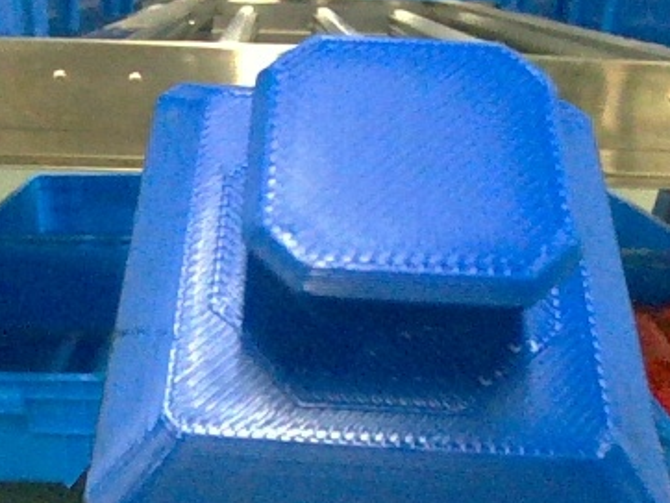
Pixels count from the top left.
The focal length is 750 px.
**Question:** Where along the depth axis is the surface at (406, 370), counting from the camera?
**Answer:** Around 6.3cm

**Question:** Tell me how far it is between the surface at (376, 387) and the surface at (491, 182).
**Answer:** Around 1.9cm

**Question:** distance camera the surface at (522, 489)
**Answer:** Around 6.2cm

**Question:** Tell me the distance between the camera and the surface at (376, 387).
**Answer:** Around 6.3cm

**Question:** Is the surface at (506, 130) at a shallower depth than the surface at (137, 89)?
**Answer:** Yes

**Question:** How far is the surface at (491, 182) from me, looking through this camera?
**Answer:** Around 6.1cm

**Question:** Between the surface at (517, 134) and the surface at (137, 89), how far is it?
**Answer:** Around 53.3cm

